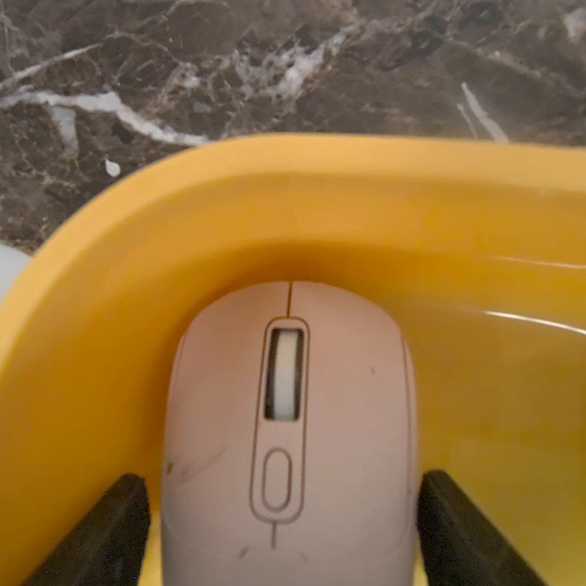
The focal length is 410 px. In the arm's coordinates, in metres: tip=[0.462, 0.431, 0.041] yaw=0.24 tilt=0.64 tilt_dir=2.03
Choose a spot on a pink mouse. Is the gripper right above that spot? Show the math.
Pink mouse: at (288, 442)
Going straight down, the gripper lands at: (284, 496)
Offset right in the picture ~ 0.003 m
Offset up in the picture ~ 0.015 m
Picture right, in the arm's axes = (cos(yaw), sin(yaw)) = (cos(0.24), sin(0.24)) = (0.971, 0.238)
Picture up, in the arm's axes = (-sin(yaw), cos(yaw)) = (-0.238, 0.971)
Move = offset right * picture right + offset up * picture up = 0.003 * (0.971, 0.238) + 0.015 * (-0.238, 0.971) = (-0.001, 0.015) m
New position = tip + move = (0.462, 0.431) + (-0.001, 0.015) = (0.461, 0.446) m
Length of the move = sqrt((-0.001)**2 + 0.015**2) = 0.015 m
Lined up (within 0.02 m)? 0.015 < 0.02, so yes
